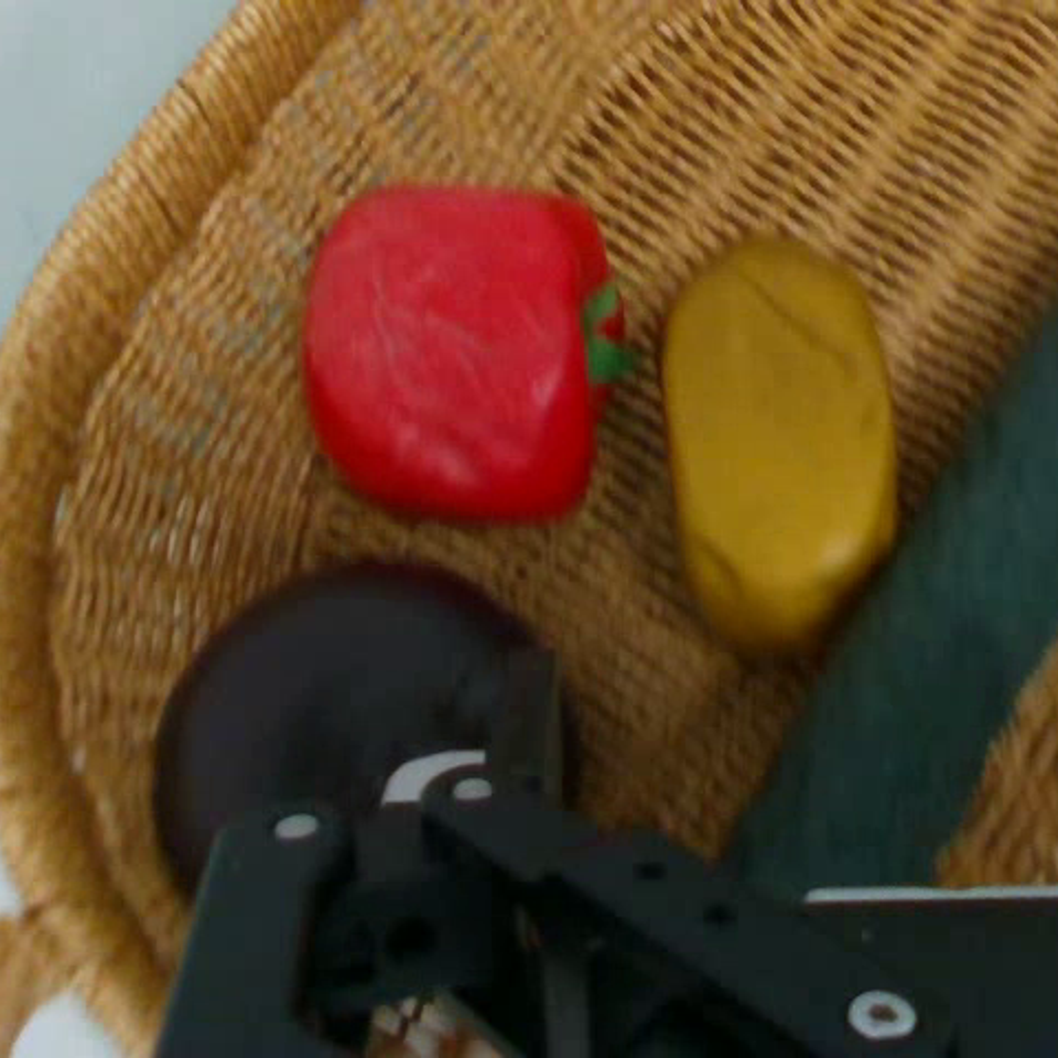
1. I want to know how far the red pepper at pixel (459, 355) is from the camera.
about 26.9 cm
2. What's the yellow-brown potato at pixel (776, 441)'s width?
about 4.7 cm
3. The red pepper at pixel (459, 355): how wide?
about 7.1 cm
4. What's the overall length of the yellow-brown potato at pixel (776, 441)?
about 8.8 cm
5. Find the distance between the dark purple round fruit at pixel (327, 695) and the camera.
about 25.0 cm
